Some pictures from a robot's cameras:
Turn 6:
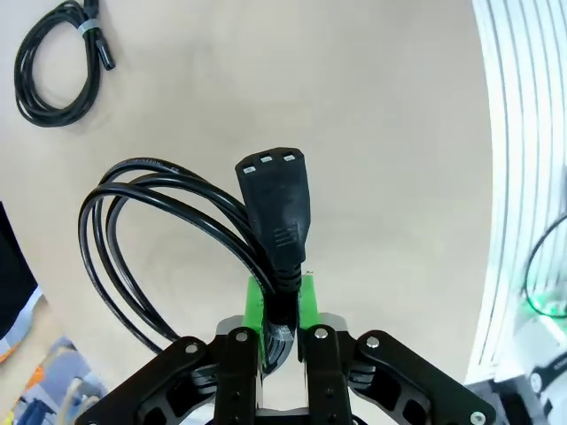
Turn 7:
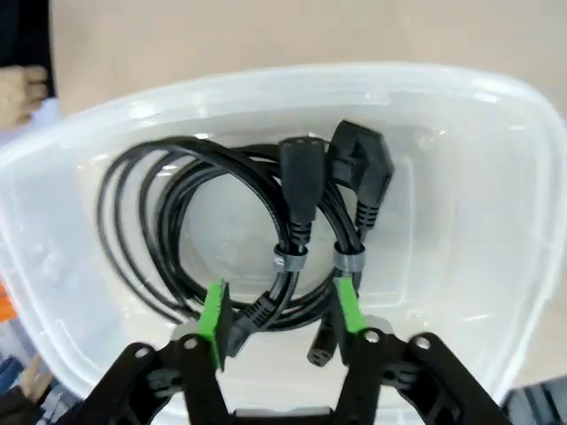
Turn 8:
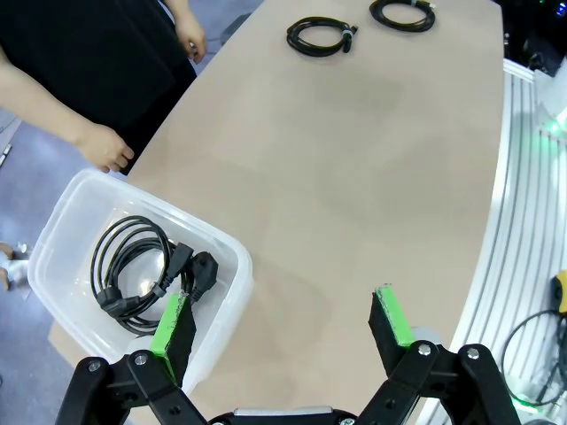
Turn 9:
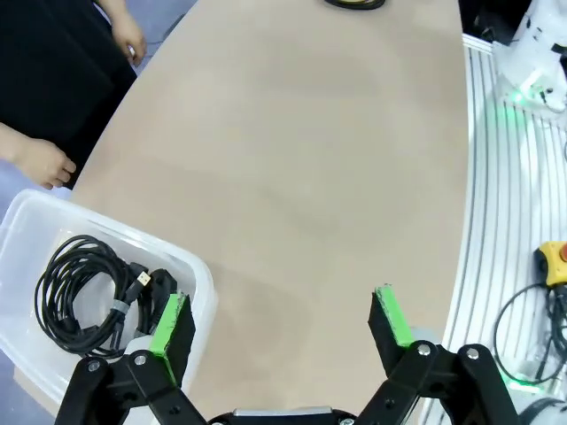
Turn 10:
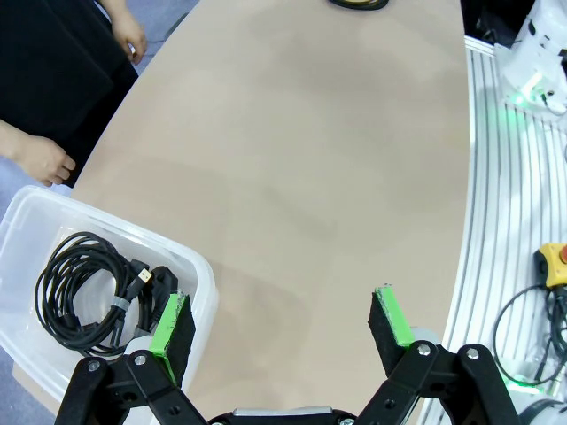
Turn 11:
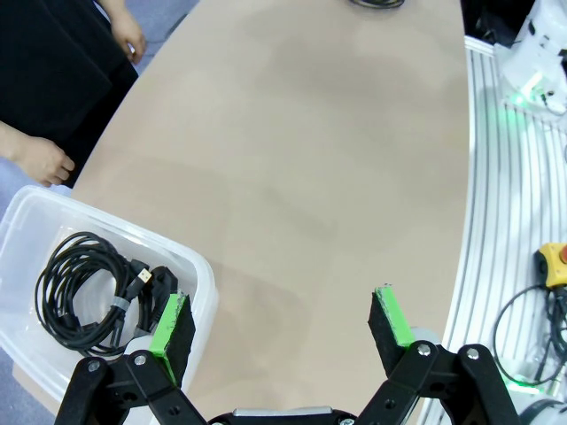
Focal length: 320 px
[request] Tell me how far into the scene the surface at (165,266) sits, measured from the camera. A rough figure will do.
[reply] Roughly 0.37 meters from the viewpoint.
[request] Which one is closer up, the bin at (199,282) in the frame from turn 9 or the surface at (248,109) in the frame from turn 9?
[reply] The bin at (199,282) in the frame from turn 9 is in front.
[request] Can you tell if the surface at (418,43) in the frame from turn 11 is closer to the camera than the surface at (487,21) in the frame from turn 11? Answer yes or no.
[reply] yes
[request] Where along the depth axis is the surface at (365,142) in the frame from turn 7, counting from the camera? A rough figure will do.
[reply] Somewhere near 0.16 meters.
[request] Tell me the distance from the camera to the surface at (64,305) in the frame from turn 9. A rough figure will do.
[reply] About 0.35 meters.
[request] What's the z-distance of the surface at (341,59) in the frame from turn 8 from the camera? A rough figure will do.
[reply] Maybe 0.57 meters.
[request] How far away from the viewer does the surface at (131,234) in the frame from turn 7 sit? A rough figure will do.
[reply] Maybe 0.26 meters.
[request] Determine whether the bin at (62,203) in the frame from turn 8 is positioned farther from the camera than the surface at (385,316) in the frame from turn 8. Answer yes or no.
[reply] yes
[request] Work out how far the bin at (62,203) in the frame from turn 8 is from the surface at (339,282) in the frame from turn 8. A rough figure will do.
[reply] Close to 0.43 meters.
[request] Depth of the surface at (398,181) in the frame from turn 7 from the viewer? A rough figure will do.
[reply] Estimated at 0.21 meters.
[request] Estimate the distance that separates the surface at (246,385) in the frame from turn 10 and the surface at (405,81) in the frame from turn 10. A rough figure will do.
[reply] Just about 0.51 meters.
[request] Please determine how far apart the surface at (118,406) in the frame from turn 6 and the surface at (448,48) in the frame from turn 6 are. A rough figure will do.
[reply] Straight line: 0.30 meters.
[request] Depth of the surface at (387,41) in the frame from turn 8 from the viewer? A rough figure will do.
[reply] 0.58 meters from the camera.
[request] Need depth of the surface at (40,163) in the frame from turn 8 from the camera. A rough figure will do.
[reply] 1.94 meters from the camera.
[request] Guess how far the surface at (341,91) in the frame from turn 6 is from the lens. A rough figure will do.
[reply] Maybe 0.24 meters.
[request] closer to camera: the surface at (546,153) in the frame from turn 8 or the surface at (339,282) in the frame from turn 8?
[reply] Closer: the surface at (339,282) in the frame from turn 8
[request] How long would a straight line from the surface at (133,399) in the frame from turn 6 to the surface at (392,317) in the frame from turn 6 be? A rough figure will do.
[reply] Roughly 0.30 meters in a straight line.
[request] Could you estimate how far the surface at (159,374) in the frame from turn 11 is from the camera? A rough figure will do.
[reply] Maybe 0.09 meters.
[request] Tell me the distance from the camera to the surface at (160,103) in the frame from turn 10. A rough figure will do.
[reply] Depth: 0.51 meters.
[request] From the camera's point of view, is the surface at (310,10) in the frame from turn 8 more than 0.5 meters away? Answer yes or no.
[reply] yes
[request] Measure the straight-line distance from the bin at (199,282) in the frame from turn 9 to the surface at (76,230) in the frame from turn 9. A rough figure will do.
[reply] The distance is about 0.25 meters.
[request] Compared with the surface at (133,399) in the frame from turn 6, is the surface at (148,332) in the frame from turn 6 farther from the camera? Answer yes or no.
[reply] yes
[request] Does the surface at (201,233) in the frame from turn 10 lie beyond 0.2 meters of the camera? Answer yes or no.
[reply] yes
